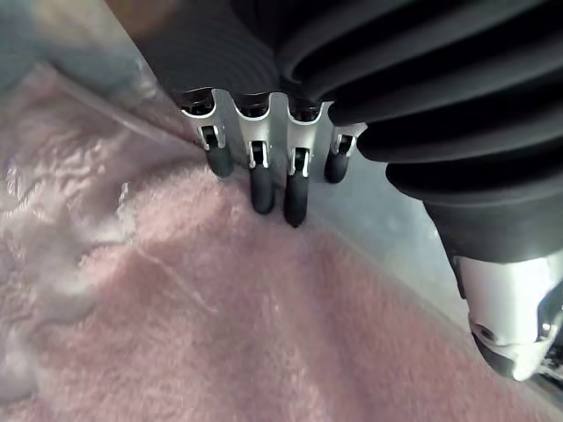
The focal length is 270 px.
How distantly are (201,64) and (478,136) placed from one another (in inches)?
2.91

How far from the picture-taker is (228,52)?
0.229 feet

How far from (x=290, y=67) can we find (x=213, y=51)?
0.079 feet

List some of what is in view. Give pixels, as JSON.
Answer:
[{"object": "cloth", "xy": [220, 325]}]

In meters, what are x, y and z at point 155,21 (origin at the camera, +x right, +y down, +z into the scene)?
(-0.034, -0.051, 0.068)

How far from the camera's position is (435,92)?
5.0 centimetres

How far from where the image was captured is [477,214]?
0.059m

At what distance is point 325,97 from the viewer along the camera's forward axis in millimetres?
68

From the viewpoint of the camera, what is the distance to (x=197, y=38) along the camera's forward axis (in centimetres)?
6.8

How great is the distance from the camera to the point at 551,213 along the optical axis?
52 millimetres

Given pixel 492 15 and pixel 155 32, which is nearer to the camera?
pixel 492 15

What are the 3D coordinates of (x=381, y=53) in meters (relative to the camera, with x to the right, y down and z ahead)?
(0.018, -0.032, 0.051)

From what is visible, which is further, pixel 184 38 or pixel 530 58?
pixel 184 38

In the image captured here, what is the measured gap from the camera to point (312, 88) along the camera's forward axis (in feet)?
0.212

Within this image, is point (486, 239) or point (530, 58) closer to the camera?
point (530, 58)

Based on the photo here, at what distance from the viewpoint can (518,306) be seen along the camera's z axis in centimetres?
6.6
